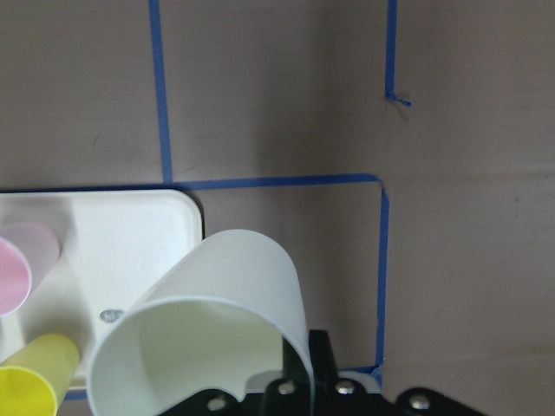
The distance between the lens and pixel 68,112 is 40.6 cm.
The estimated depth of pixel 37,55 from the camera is 39.2 cm.
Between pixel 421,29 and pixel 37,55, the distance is 38.8 cm.
